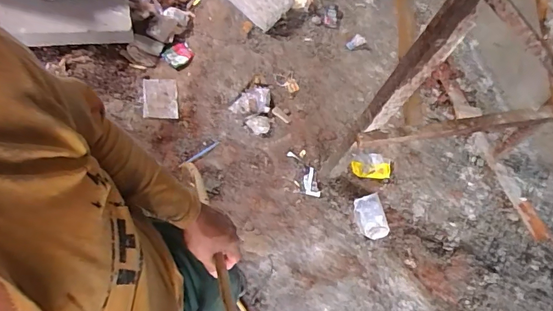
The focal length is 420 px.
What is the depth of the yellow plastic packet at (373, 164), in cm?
151.6
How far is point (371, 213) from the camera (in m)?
1.387
